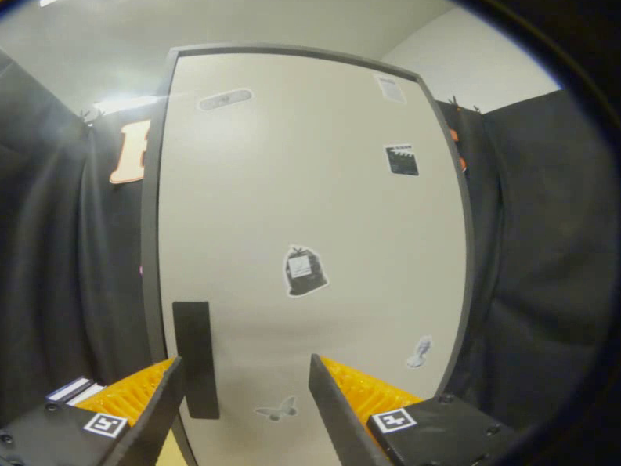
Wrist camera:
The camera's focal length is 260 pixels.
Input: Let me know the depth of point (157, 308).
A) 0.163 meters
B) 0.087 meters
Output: A) 0.163 meters
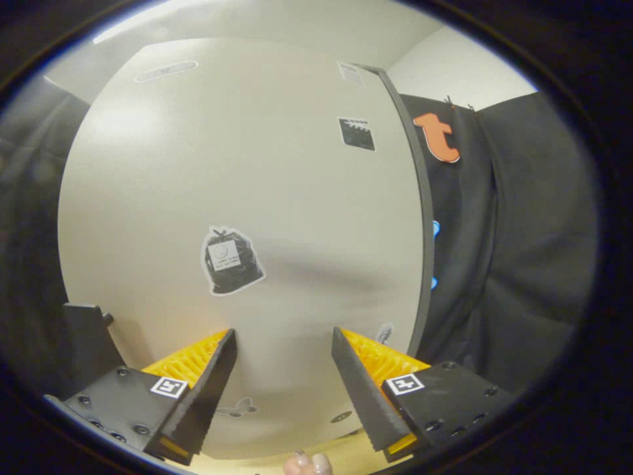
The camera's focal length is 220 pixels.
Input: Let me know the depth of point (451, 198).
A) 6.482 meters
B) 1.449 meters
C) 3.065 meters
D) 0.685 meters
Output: D) 0.685 meters
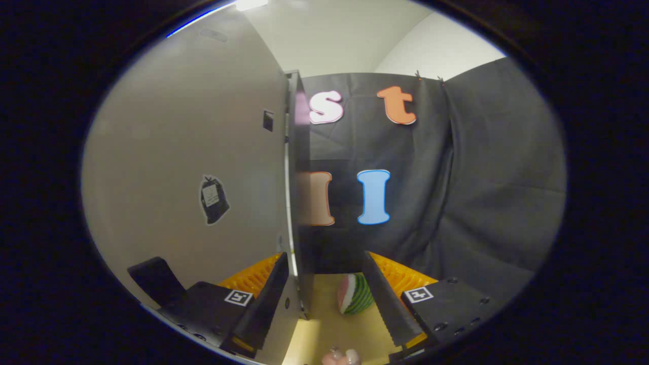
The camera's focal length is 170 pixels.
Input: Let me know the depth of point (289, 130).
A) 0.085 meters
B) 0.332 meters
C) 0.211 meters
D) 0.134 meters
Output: B) 0.332 meters
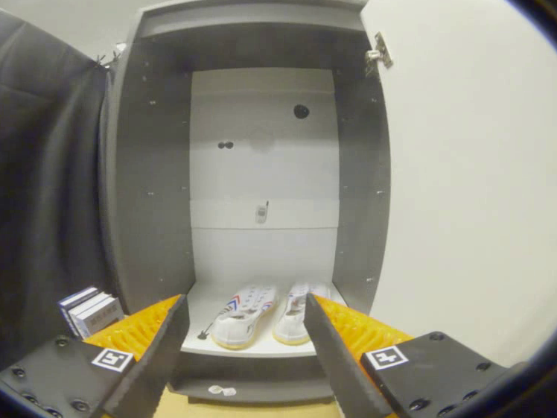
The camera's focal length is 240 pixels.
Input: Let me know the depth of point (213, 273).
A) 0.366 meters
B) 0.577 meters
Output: B) 0.577 meters
